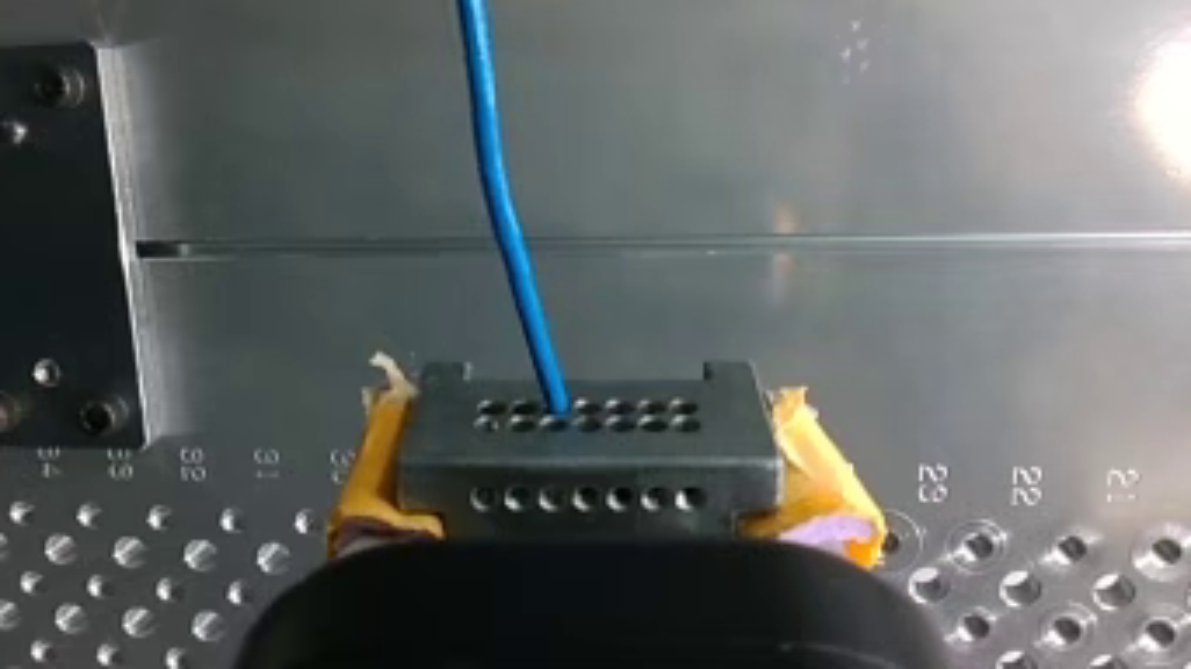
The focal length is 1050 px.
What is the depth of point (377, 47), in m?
0.24
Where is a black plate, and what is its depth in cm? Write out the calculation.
Position in the image: (33, 242)
Edge pixels: (2, 45), (54, 443)
Apparent span = √((54 − 2)² + (443 − 45)²) = 401 px
True span ≈ 9.8 cm
Depth = focal length × true span ÷ apparent span = 1050 × 9.8 ÷ 401 = 25.7 cm
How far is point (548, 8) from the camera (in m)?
0.23
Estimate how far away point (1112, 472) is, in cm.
23.2
